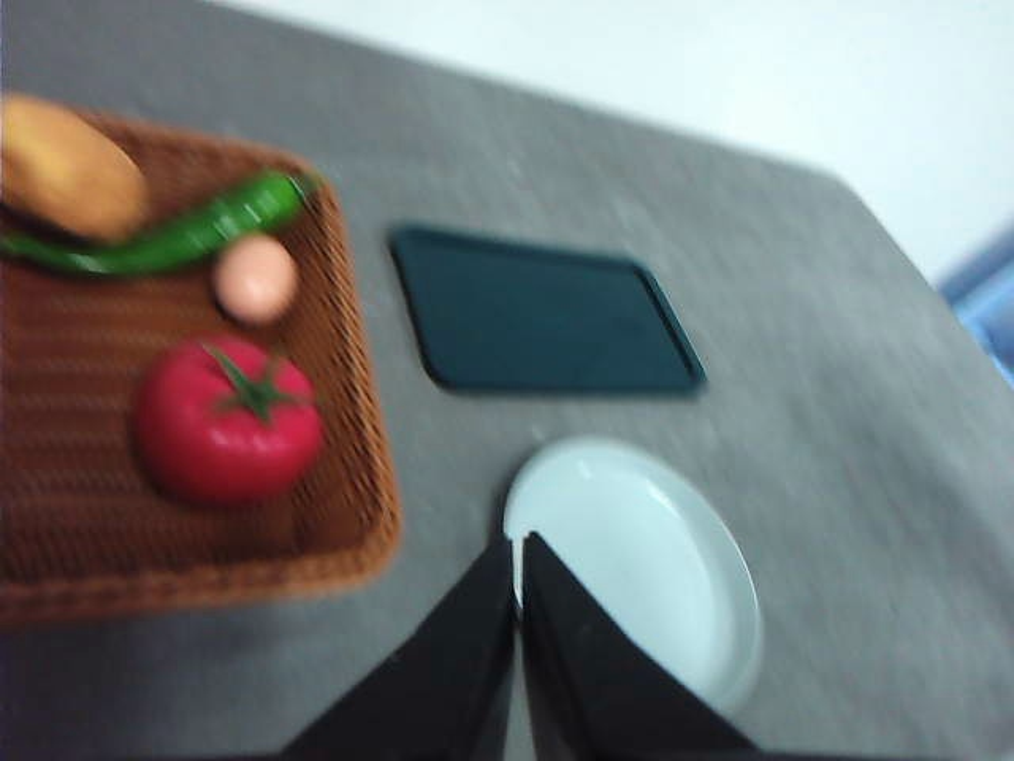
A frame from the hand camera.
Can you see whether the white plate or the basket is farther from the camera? white plate
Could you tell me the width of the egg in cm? 4.7
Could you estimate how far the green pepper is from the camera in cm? 41.2
